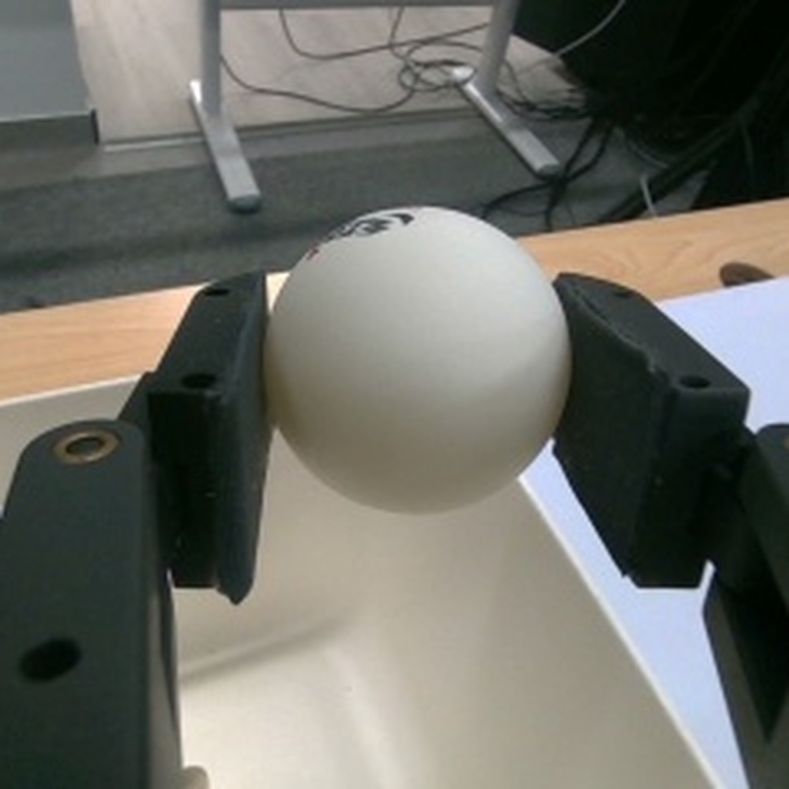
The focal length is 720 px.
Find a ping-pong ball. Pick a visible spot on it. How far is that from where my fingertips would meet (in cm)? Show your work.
Where the fingertips would meet: pixel (395, 364), depth ≈ 10.8 cm
Ping-pong ball: pixel (415, 346), depth ≈ 9.6 cm
Forward = object depth - fingertip depth = 9.6 - 10.8 = -1.2 cm
Right of the fingertips ≈ 0.2 cm
Down from the fingertips ≈ -0.2 cm
Total distance = √(forward² + right² + down²) = √((-1.2)² + 0.2² + (-0.2)²) = 1.2 cm
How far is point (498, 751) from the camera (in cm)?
20.2
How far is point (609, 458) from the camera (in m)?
0.093
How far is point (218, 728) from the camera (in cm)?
25.6
